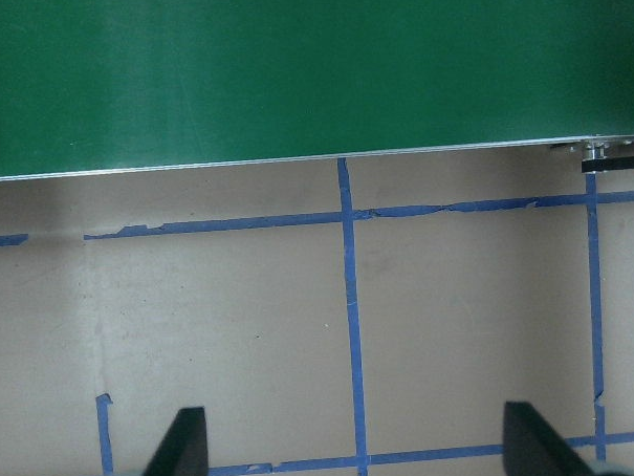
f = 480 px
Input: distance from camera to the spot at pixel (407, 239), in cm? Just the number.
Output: 46.9
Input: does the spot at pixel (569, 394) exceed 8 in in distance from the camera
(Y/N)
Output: Y
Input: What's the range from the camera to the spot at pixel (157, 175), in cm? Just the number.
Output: 45.9
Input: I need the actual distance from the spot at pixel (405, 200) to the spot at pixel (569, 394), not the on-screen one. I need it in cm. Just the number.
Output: 25.4
